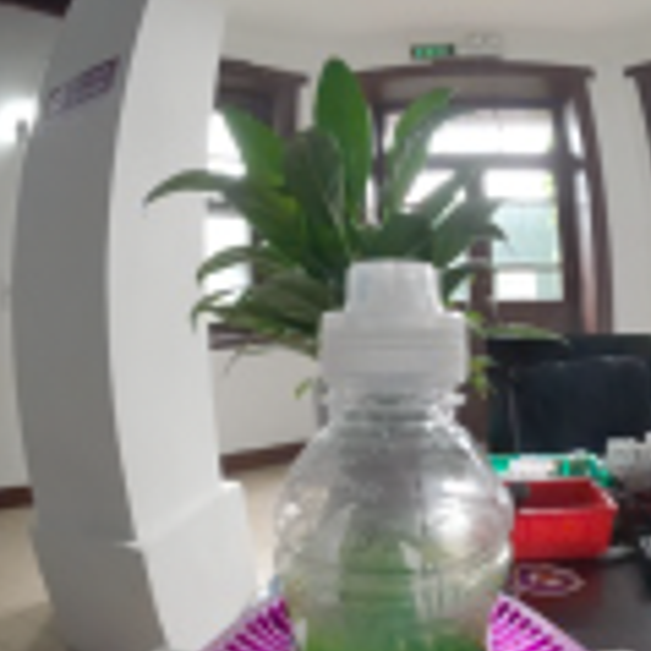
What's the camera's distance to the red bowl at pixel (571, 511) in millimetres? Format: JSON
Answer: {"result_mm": 353}
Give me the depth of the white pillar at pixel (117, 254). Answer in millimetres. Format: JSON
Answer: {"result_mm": 1071}
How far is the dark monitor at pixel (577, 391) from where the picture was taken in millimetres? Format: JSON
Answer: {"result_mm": 901}
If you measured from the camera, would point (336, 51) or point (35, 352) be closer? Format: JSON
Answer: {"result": "point (35, 352)"}
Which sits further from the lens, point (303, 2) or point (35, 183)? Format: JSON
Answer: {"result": "point (303, 2)"}
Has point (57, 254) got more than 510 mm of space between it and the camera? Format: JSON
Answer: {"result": true}
